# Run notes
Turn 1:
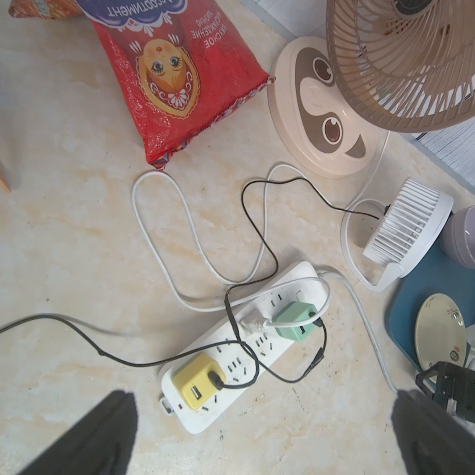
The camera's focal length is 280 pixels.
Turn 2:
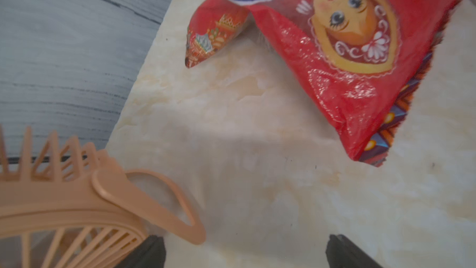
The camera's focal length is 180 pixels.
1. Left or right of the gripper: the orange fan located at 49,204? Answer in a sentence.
The side of the gripper that the orange fan located at 49,204 is on is the left.
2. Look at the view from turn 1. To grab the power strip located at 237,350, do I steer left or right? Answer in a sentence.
The lateral correction needed for the power strip located at 237,350 is to the left.
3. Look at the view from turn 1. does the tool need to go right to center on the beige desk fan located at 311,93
yes
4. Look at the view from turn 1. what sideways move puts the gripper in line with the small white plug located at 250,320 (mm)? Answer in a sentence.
Laterally, the small white plug located at 250,320 lies away from the gripper tips by 1 mm left.
